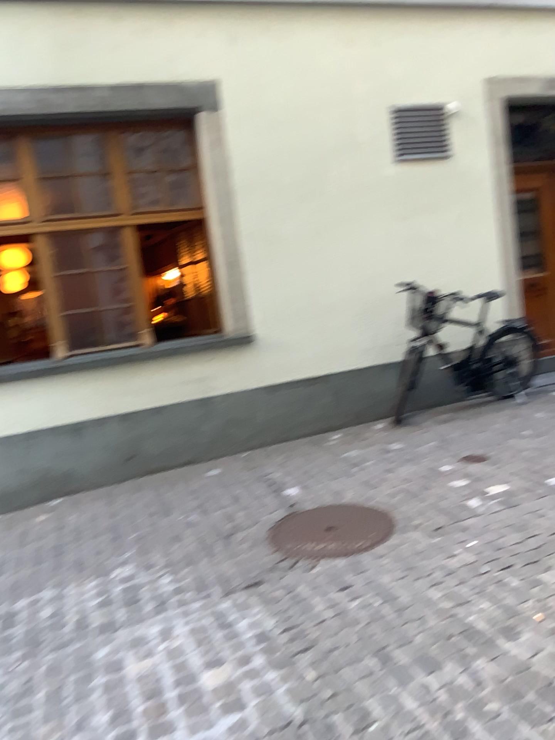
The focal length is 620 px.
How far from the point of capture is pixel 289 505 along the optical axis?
3.95 metres

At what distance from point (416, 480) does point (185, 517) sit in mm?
1534

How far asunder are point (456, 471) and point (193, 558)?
1829 millimetres

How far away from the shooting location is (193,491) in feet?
14.8

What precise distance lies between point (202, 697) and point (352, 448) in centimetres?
301

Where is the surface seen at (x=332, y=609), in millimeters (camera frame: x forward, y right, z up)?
(2588, 237, -1044)

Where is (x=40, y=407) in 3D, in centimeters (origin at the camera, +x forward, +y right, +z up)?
(478, -183, -36)

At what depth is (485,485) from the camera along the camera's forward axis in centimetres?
375

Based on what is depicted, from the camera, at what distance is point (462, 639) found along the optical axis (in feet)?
7.24

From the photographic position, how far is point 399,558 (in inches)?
117

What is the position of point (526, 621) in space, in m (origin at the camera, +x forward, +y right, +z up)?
(2.24, 0.91, -0.95)

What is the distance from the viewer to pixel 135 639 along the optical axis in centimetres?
262

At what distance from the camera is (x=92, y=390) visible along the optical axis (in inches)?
193

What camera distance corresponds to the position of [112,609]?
2.92 metres

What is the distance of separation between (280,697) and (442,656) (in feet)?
1.88

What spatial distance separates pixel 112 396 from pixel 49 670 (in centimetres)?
268

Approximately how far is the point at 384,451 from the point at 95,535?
221 cm

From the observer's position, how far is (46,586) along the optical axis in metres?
3.31
